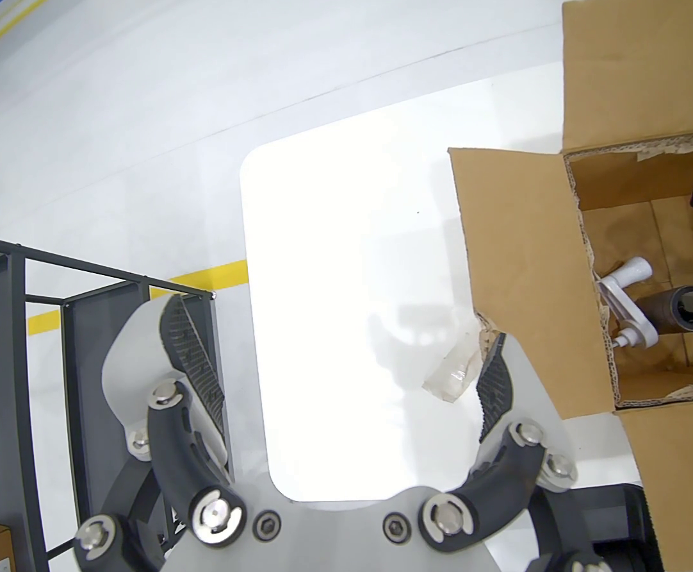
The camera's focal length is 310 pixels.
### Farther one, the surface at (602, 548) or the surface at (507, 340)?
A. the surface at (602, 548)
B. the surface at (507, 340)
A

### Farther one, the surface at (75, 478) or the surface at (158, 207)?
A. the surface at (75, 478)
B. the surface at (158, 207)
B

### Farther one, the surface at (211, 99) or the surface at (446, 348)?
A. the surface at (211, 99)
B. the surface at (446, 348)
A

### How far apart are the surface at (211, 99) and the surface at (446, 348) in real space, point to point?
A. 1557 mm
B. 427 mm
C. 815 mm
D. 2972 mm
A

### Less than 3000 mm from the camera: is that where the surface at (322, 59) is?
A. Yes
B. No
A

